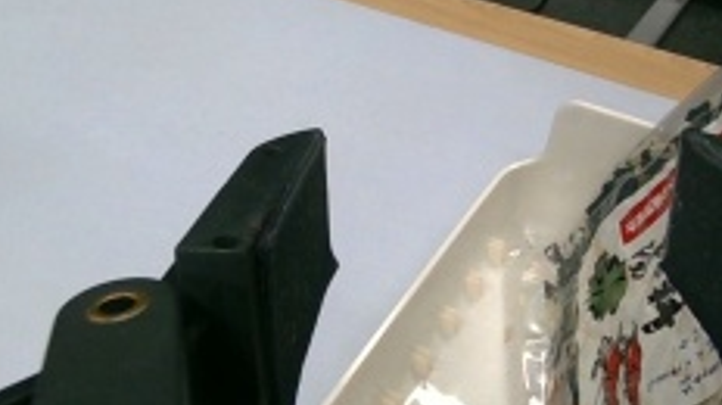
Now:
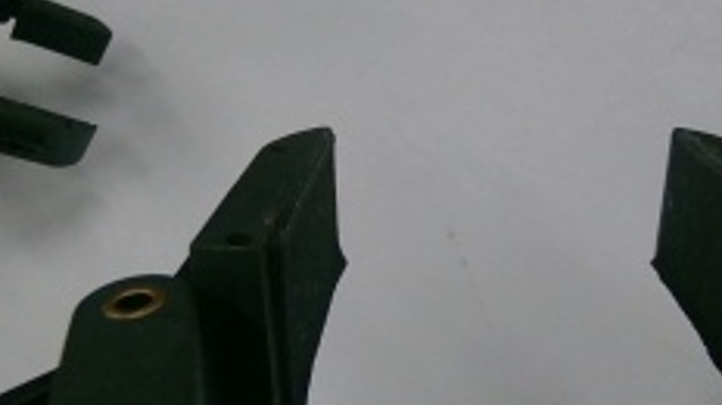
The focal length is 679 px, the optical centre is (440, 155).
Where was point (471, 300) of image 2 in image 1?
hidden
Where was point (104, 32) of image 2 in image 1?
out of view
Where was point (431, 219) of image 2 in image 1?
hidden
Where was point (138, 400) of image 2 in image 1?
on the gripper
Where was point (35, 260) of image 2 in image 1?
out of view
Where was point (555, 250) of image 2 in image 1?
hidden
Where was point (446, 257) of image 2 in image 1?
hidden
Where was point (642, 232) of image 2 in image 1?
hidden
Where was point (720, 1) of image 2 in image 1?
[344, 121]
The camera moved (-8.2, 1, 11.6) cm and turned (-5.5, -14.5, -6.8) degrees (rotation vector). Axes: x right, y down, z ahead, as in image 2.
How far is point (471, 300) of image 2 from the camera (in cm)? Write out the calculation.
In image 1: hidden, so can't triangulate
Depth ≈ 24.4 cm
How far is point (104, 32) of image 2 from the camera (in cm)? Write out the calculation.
In image 1: out of view, so can't triangulate
Depth ≈ 33.4 cm
